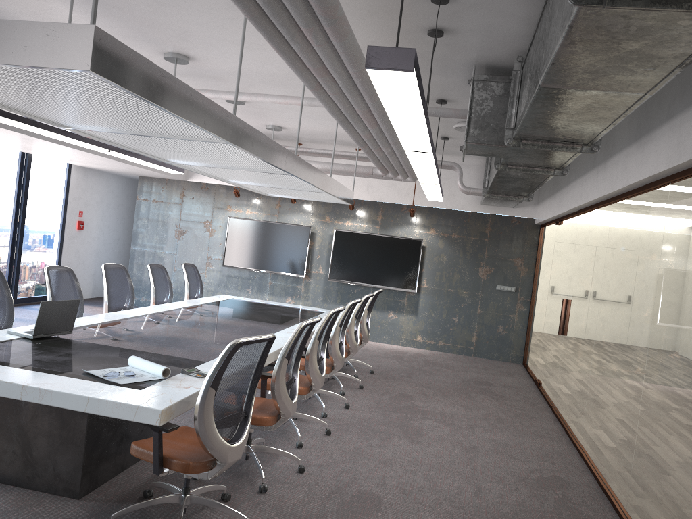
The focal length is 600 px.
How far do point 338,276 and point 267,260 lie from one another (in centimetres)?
137

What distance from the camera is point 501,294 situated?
10.5 metres

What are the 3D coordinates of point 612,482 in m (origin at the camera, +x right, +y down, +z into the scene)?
(2.06, 1.72, 4.62)

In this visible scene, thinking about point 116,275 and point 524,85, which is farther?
point 116,275

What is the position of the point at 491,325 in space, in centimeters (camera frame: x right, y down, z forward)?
(255, 116, 1051)

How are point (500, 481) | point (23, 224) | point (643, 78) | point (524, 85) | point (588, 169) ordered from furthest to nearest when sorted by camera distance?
point (23, 224) > point (588, 169) > point (500, 481) > point (524, 85) > point (643, 78)

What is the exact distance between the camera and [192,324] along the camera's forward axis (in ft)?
19.2

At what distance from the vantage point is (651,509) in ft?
12.4

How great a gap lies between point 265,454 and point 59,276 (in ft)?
8.73

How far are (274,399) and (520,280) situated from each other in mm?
7261

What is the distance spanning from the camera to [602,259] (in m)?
5.82

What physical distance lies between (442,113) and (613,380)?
3.00m

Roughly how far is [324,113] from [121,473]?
518 centimetres

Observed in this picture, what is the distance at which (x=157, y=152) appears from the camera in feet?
17.6

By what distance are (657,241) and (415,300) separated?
6.58 meters

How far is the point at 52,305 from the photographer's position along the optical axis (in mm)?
4395

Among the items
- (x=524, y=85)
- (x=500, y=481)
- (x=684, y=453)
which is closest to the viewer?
(x=684, y=453)

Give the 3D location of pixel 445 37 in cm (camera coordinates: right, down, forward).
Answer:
(75, -169, 455)

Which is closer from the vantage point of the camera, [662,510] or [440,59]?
[662,510]

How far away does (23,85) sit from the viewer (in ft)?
10.1

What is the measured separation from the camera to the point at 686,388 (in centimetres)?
346

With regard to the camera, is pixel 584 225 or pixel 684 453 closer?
pixel 684 453

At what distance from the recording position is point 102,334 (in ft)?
15.7
